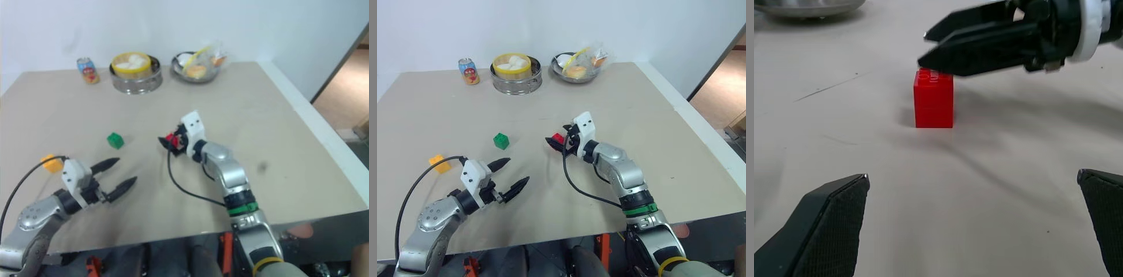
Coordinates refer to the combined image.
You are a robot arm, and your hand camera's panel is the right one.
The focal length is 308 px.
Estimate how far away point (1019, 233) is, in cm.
17.3
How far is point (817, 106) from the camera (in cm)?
28.7
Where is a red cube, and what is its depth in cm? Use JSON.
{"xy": [933, 98], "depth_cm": 23.8}
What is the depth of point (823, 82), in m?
0.33
